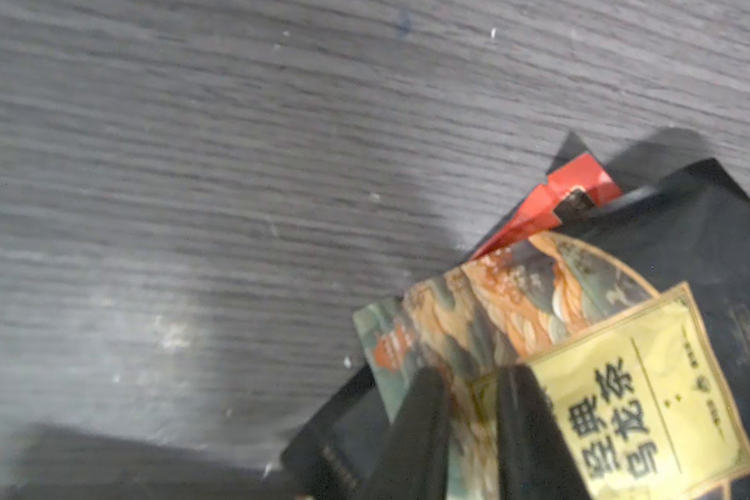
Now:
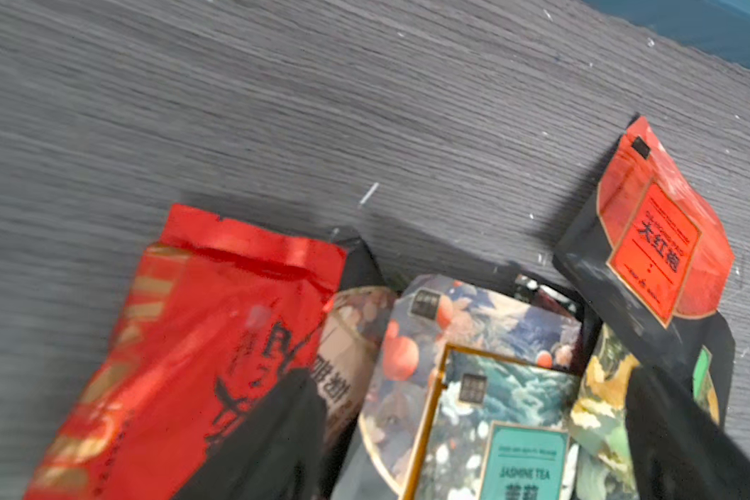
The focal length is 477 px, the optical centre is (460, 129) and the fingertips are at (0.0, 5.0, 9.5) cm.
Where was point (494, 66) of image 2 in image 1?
[227, 64]
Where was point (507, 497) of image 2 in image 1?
out of view
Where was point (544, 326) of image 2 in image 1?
out of view
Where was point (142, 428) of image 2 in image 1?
out of view
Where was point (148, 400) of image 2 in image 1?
out of view
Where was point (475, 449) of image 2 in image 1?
out of view
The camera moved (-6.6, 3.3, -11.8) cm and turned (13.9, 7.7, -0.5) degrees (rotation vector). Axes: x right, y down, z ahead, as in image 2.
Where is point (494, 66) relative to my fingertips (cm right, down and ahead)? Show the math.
In image 1: (227, 64)
Lens distortion: small
Without the rotation = (227, 64) rotated by (-13.9, -7.7, 0.5) degrees = (143, 177)
Disparity in x = 143 - 494 = -351 px
Pixels from centre = 143 - 460 = -317 px
Depth = (focal length * move right - pixels from centre * move ahead) / disparity = (477 * (-6.6) - (-317) * (-11.8)) / (-351) = (-3148.2 - 3740.6) / (-351) = -6888.8 / (-351) = 19.6 cm
Right of the camera ~ 1.4 cm
Down from the camera ~ -2.4 cm
From the fingertips = (right, down, depth) - fingertips = (1.4, -2.4, 19.6) - (0.0, 5.0, 9.5) = (1.4, -7.4, 10.1) cm
Would the fingertips close on that exact spot? no
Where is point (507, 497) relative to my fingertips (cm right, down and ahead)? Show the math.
In image 1: out of view, so can't triangulate
Estimated depth ~ 15.4 cm
Right of the camera ~ 1.5 cm
Down from the camera ~ 11.2 cm
From the fingertips = (right, down, depth) - fingertips = (1.5, 11.2, 15.4) - (0.0, 5.0, 9.5) = (1.5, 6.2, 5.9) cm
Would the fingertips close on that exact spot? no
